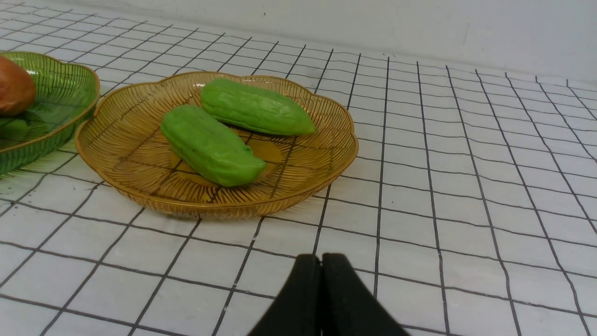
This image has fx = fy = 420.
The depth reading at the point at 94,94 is 44cm.
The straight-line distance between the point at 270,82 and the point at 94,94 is 19cm.
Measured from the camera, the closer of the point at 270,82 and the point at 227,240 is the point at 227,240.
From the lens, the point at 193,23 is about 79cm away.
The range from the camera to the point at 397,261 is 33cm.
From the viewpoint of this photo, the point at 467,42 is 72cm away.
